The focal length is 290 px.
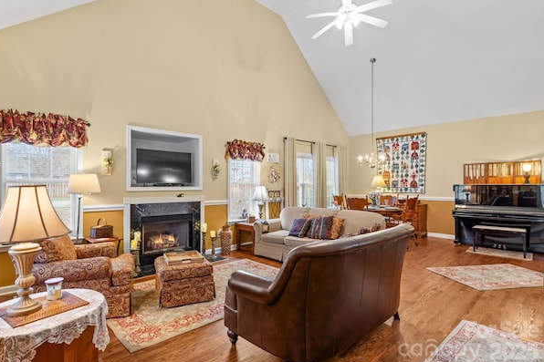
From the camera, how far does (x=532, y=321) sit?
2.90 metres

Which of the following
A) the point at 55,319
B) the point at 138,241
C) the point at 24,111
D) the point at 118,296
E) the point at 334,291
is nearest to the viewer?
the point at 55,319

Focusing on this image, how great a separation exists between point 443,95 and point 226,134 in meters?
4.97

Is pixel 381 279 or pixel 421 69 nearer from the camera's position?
pixel 381 279

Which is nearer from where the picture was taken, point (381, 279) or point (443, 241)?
point (381, 279)

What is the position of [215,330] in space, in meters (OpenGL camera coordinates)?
(-0.52, -1.40, -2.71)

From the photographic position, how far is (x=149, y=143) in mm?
5252

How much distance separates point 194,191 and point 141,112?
165 centimetres

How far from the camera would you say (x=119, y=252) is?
14.6ft

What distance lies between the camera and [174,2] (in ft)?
16.4

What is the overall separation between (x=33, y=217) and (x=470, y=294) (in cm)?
439

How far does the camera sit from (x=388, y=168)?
820 centimetres

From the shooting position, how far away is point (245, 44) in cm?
608

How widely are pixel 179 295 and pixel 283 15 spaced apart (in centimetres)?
622

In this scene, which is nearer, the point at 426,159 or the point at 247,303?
the point at 247,303

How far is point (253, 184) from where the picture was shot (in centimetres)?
640

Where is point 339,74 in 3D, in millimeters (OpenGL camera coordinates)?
(1703, 2714, -7410)

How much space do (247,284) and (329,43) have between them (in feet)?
20.4

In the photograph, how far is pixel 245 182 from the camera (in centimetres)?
628

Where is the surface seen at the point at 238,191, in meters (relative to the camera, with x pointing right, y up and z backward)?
(-0.71, -0.21, -6.17)

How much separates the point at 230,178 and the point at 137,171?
178cm

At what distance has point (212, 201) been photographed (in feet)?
18.6

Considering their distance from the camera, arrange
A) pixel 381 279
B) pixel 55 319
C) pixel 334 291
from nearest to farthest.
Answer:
pixel 55 319 → pixel 334 291 → pixel 381 279
